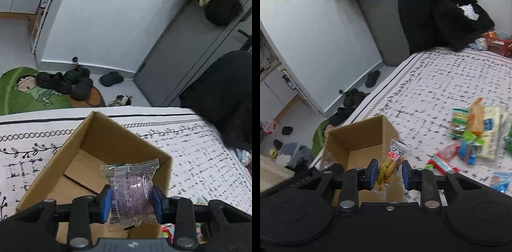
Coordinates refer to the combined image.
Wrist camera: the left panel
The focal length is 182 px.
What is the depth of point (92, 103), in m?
1.15
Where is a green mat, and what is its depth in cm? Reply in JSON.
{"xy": [20, 90], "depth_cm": 88.8}
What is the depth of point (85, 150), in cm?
33.3
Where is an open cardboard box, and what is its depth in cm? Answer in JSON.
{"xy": [76, 176], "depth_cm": 29.0}
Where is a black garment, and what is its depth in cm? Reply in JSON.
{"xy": [233, 98], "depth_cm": 58.1}
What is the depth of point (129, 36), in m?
1.25
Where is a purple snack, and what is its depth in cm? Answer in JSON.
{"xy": [130, 193], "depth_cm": 13.8}
